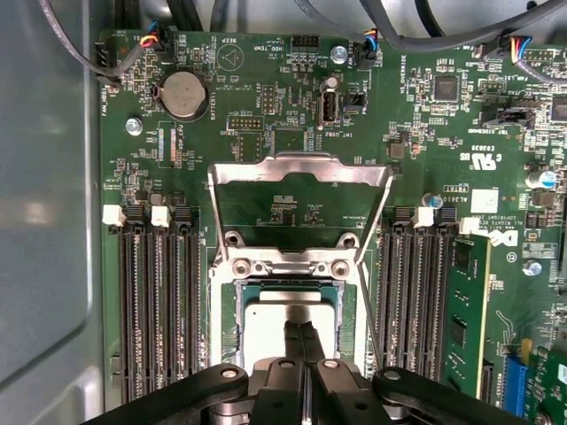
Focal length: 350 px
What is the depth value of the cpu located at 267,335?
It's 166 mm away.

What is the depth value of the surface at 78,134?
It's 153 mm away.

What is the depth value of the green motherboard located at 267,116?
It's 167 mm away.

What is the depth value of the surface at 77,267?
It's 154 mm away.

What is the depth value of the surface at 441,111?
It's 169 mm away.

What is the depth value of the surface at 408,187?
It's 171 mm away.

